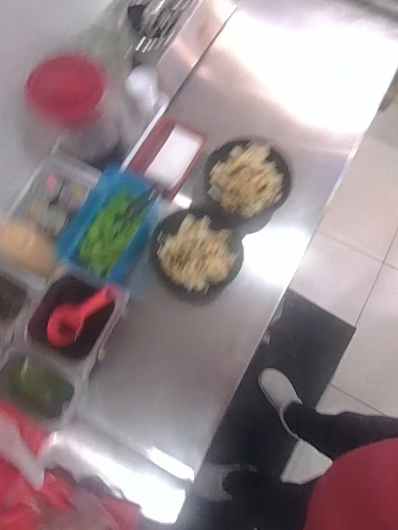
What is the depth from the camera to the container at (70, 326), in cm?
65.2
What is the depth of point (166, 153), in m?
0.74
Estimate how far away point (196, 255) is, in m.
0.63
